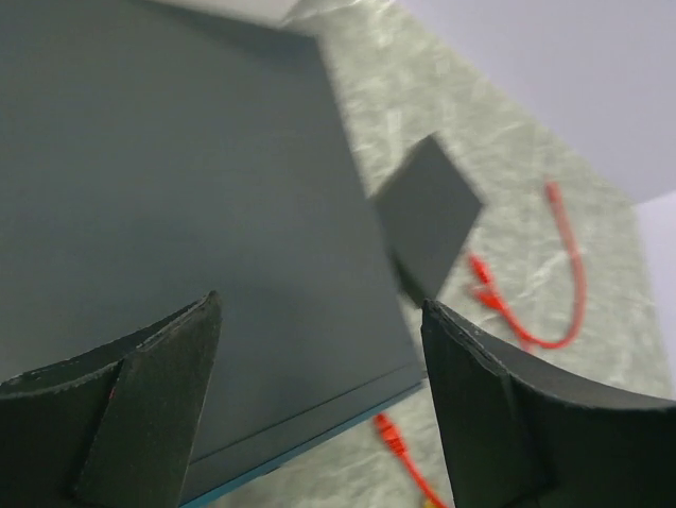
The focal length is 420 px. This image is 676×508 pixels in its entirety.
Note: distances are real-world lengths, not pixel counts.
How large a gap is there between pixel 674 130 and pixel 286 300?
740mm

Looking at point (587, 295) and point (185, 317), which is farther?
point (587, 295)

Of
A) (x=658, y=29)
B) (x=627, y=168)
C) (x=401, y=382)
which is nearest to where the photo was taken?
(x=401, y=382)

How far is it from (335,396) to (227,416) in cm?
6.9

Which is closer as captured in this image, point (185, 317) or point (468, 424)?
point (468, 424)

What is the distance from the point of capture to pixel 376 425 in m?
0.317

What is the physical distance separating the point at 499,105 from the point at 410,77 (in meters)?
0.190

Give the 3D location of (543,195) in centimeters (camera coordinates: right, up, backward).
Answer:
(30.0, 8.6, -60.4)

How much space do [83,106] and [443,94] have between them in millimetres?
417

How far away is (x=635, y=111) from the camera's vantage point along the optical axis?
2.080 ft

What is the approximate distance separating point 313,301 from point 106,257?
0.119 m

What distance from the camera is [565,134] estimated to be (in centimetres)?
69.0

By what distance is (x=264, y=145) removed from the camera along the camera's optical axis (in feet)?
0.903

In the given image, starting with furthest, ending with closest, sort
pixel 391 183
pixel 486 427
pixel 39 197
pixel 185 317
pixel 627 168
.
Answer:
pixel 627 168 → pixel 391 183 → pixel 39 197 → pixel 185 317 → pixel 486 427

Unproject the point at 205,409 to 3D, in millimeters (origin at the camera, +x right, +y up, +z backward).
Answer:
(-67, -78, -207)

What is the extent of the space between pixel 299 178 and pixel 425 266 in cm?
14.4

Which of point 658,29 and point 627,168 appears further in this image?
point 627,168

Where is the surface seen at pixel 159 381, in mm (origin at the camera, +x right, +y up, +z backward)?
(-43, -30, -99)

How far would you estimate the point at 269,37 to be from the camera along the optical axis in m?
0.307

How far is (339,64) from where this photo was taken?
41.2cm

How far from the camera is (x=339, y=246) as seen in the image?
28.8 cm

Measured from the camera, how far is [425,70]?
1.654 feet

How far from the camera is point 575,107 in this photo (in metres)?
0.637
